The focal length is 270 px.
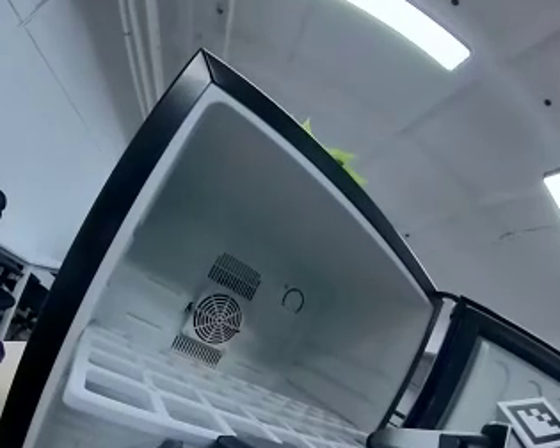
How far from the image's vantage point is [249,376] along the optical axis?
418 mm

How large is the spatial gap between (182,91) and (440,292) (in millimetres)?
380

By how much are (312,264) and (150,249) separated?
245mm

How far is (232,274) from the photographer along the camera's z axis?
1.359 ft

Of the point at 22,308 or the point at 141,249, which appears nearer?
the point at 141,249

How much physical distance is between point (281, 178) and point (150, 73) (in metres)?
2.818

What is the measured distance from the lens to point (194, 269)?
379mm

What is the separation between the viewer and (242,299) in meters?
0.421

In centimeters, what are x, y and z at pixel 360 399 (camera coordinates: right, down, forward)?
(12.7, 23.3, 33.2)

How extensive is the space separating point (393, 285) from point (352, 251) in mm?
78

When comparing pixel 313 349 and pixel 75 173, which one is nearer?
pixel 313 349

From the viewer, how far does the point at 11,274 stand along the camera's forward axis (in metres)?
1.427

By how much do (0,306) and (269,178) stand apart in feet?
6.789

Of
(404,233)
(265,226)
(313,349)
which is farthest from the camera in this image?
(404,233)

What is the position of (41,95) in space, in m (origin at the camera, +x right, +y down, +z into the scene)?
(-1.728, -1.189, 1.622)

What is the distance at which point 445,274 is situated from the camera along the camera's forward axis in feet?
16.415

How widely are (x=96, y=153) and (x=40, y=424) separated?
11.317ft

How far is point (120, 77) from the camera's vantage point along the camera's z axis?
103.05 inches

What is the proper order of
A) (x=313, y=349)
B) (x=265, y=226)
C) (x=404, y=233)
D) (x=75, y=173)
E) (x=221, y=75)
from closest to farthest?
(x=221, y=75)
(x=265, y=226)
(x=313, y=349)
(x=75, y=173)
(x=404, y=233)

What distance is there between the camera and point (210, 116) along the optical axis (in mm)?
210

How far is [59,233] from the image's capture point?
96.07 inches

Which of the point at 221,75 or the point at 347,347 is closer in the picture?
the point at 221,75

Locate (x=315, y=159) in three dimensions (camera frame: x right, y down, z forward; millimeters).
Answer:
(30, -55, 243)
